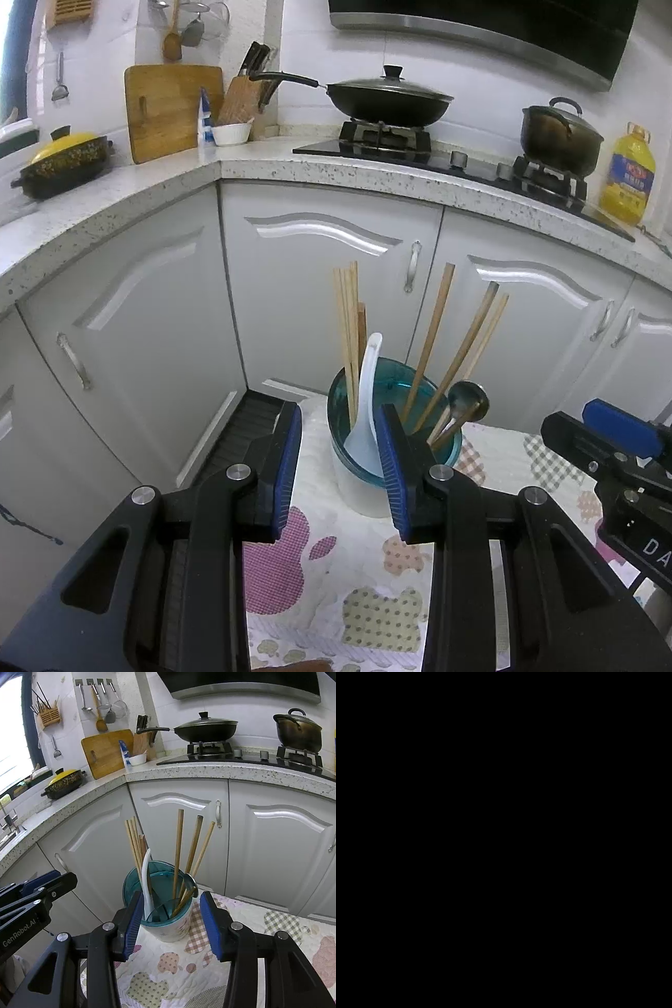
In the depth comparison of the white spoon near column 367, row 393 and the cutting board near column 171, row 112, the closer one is the white spoon.
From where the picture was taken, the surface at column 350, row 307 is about 26 cm away.
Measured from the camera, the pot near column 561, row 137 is 48 cm away.
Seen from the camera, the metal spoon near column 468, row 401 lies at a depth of 25 cm.
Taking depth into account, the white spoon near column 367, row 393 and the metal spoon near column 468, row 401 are 9 cm apart.
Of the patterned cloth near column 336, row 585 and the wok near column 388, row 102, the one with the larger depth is the wok.
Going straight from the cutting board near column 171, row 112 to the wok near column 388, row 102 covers 57 cm.
